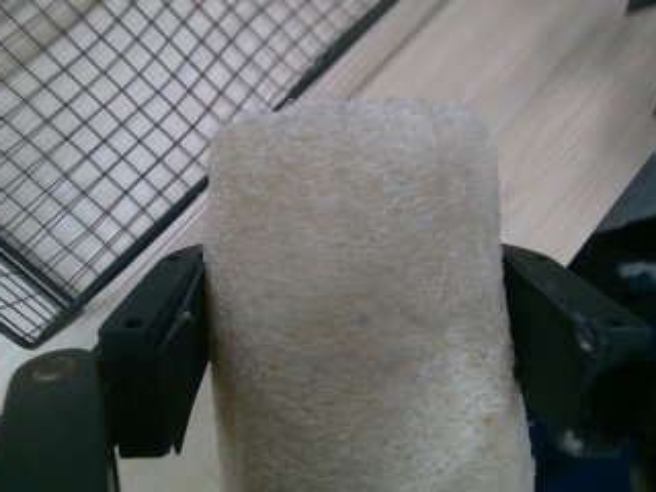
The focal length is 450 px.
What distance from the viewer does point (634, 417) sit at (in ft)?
0.23

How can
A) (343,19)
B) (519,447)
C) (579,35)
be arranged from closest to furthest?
(519,447)
(343,19)
(579,35)

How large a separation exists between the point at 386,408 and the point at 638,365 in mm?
38

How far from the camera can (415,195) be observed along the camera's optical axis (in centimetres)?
7.7

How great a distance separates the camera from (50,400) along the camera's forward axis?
0.06 metres

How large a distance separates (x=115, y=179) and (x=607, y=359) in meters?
0.23

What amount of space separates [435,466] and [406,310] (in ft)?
0.09

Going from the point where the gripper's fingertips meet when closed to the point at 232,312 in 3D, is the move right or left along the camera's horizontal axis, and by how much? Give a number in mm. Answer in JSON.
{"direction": "left", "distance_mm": 23}

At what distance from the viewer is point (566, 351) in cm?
7.2

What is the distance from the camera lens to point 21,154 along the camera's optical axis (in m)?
0.21

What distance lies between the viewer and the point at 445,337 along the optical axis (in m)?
0.08

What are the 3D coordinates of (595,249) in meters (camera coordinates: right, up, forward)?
(0.250, -0.003, 0.425)

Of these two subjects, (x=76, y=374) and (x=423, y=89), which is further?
(x=423, y=89)

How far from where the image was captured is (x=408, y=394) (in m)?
0.08

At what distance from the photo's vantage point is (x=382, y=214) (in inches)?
2.99

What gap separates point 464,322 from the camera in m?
0.08

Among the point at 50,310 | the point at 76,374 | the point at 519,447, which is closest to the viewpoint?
the point at 76,374

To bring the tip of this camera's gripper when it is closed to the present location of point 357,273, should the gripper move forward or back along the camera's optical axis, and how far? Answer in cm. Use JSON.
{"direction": "back", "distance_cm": 3.7}

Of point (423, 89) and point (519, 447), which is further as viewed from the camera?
point (423, 89)

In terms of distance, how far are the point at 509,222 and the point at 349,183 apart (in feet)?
0.87

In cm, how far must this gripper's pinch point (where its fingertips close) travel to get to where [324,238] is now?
3.8

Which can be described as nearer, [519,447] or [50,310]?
[519,447]

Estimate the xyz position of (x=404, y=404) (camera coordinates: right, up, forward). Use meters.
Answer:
(0.013, -0.027, 0.076)

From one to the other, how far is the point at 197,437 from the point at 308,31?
24.0 centimetres

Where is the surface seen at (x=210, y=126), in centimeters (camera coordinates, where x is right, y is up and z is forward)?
(-6.5, 6.6, 24.2)

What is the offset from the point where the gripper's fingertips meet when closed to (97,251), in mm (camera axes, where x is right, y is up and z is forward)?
(-123, 4, 108)

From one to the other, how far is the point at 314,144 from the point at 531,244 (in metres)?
0.28
